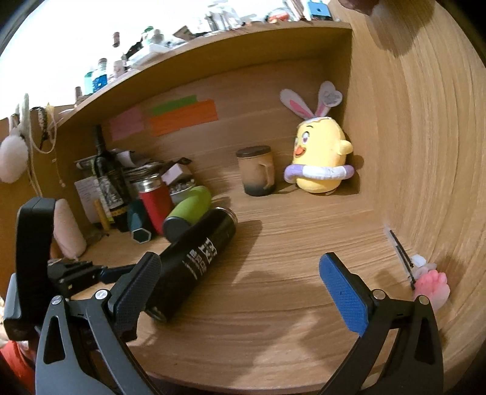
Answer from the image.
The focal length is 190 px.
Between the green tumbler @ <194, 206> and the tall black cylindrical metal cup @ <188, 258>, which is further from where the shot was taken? The green tumbler is deeper.
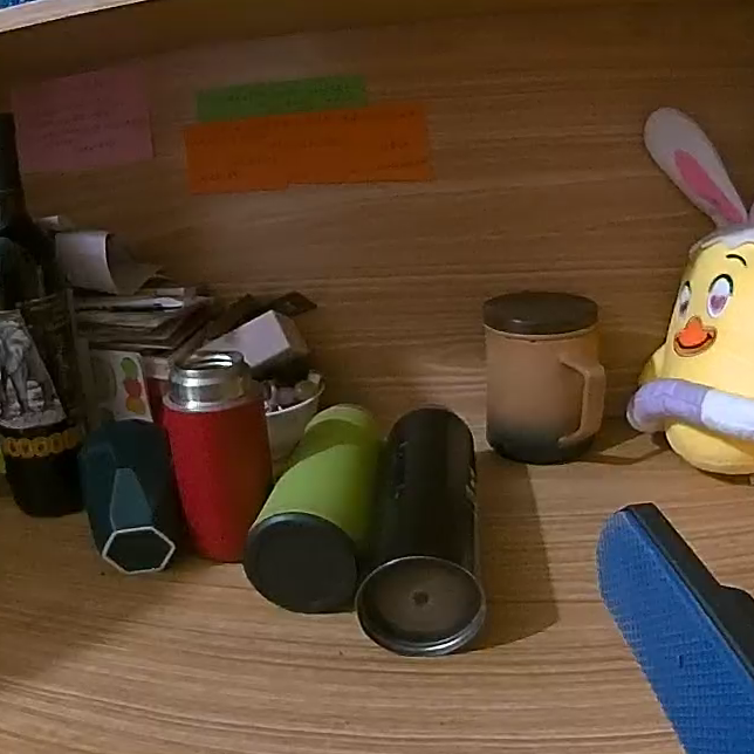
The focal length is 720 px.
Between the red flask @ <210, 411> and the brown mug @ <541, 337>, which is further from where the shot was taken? The brown mug is deeper.
